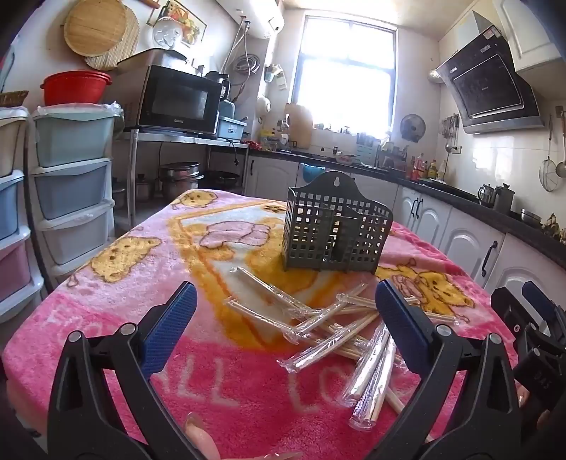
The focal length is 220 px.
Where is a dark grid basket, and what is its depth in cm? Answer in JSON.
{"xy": [335, 229], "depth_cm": 34.5}
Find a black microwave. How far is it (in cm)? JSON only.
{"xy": [156, 96], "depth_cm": 63.3}
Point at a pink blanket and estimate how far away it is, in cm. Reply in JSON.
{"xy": [223, 372], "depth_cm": 15.5}
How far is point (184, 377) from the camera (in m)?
0.139
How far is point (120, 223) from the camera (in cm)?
69.8
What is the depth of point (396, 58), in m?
1.665
